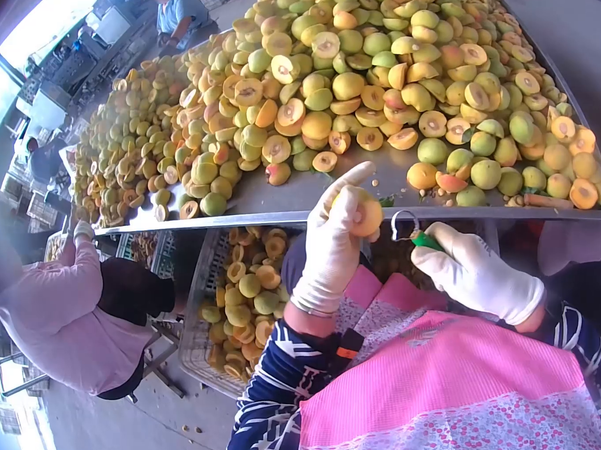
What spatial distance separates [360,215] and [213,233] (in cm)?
63.9

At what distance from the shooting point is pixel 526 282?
210 mm

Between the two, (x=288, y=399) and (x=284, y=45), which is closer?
(x=288, y=399)

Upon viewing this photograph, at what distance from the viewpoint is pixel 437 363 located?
0.220 meters

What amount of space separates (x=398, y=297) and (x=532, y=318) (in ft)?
0.973

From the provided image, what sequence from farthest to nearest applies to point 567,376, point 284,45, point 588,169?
point 284,45 → point 588,169 → point 567,376

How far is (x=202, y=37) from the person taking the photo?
1.636m

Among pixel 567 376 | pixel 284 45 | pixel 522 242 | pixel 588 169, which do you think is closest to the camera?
pixel 567 376

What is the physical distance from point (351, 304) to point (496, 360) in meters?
0.284

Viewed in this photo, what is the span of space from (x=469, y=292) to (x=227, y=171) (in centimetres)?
60.6

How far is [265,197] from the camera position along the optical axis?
66.0cm

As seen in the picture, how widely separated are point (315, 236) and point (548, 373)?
302 millimetres

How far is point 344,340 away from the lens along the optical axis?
0.346 m

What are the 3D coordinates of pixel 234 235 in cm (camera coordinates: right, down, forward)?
(-21.8, 3.0, 87.5)

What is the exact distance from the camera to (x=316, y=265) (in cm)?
32.0

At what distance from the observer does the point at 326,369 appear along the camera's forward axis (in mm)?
330

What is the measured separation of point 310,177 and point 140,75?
1016 mm

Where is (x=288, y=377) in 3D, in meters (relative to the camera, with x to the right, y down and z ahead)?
(-0.023, 0.196, 0.315)

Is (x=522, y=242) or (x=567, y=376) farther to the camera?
(x=522, y=242)

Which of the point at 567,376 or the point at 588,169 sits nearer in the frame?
the point at 567,376

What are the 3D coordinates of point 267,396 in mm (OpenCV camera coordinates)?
(-54, 222, 306)

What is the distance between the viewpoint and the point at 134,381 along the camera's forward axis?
28.39 inches

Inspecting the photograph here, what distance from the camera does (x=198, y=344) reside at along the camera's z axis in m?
0.814
